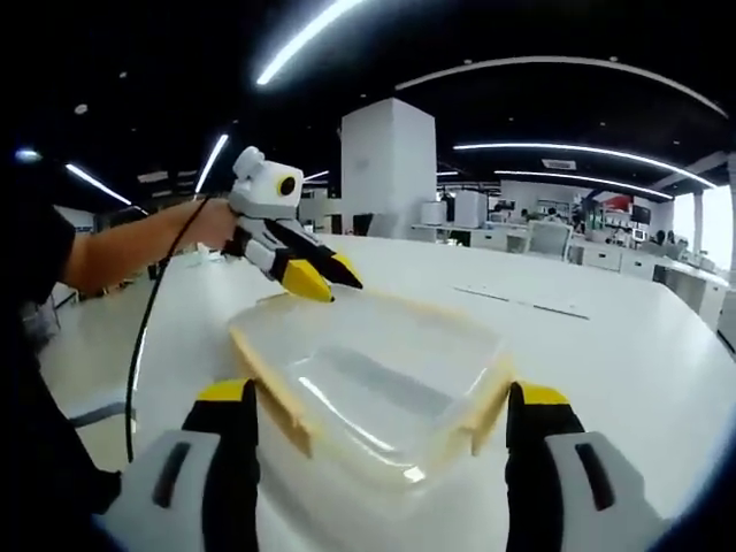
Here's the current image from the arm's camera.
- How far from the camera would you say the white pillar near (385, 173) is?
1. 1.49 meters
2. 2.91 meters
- 2. 2.91 meters
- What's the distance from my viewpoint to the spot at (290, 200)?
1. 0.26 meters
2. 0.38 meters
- 1. 0.26 meters
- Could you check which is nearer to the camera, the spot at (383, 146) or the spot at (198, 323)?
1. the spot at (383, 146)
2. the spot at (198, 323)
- 2. the spot at (198, 323)
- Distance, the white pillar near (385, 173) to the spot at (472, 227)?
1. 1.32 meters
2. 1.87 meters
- 1. 1.32 meters
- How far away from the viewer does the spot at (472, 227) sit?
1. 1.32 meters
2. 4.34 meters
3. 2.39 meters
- 3. 2.39 meters
